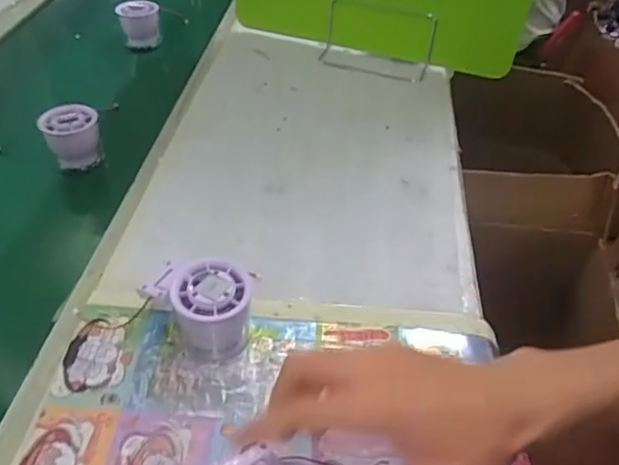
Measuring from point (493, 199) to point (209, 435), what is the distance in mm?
636

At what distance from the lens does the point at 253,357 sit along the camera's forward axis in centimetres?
45.6

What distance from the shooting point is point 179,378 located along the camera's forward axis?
437mm

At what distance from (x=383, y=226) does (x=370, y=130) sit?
144 millimetres

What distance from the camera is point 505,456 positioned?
29.8 centimetres

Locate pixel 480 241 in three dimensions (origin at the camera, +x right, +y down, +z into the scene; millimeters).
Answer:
(262, 15, 912)

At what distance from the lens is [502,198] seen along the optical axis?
90.4 cm

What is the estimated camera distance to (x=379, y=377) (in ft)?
1.04

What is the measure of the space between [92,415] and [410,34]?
0.66m

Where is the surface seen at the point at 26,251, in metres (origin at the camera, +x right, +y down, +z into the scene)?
(-0.523, 0.036, 1.101)

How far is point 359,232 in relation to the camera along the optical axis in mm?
613

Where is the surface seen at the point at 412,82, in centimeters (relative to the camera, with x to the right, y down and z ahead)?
(13.4, -19.5, 77.1)

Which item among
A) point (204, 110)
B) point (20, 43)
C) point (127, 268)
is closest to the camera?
point (127, 268)

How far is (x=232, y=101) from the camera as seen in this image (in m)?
0.74

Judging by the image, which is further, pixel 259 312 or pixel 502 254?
pixel 502 254

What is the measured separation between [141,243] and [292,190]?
165mm

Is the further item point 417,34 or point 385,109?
point 417,34

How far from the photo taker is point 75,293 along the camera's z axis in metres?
0.50

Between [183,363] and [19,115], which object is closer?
[183,363]

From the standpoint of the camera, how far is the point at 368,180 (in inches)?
24.70

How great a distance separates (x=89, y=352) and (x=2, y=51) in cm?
87.0

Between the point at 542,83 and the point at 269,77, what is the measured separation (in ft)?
2.10

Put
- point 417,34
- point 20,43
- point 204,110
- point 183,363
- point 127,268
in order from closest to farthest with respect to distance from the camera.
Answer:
point 183,363
point 127,268
point 204,110
point 417,34
point 20,43
